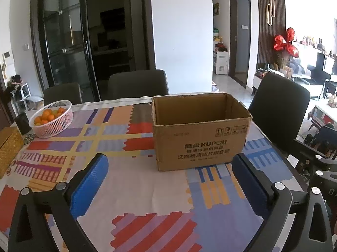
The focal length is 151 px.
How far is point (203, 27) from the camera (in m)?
1.295
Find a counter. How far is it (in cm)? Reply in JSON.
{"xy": [135, 192], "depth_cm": 32.1}
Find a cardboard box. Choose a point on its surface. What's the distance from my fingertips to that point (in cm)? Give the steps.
Where the fingertips would meet: at (169, 151), depth ~ 13.1 cm
Cardboard box: at (200, 132), depth ~ 31.5 cm
Forward = object depth - fingertip depth = 31.5 - 13.1 = 18.4 cm
Right of the fingertips ~ 6.5 cm
Down from the fingertips ~ 1.0 cm
Distance = sqrt(forward**2 + right**2 + down**2) = sqrt(18.4**2 + 6.5**2 + 1.0**2) = 19.5 cm
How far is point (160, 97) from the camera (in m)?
0.423
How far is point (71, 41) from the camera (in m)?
1.332
